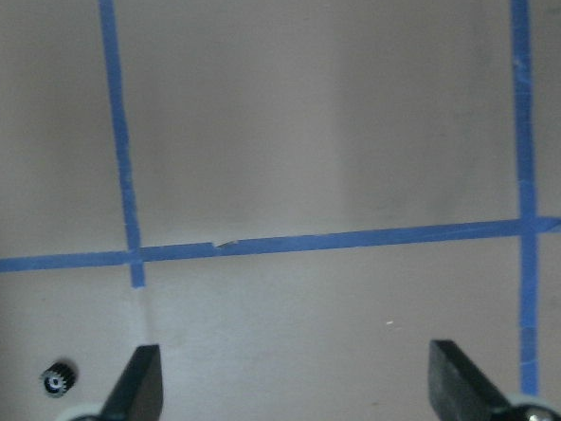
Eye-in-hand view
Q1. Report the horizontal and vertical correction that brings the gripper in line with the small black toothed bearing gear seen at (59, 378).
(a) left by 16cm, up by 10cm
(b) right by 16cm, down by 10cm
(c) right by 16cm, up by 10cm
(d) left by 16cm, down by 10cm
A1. d

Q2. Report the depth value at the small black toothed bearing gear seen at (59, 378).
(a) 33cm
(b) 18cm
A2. a

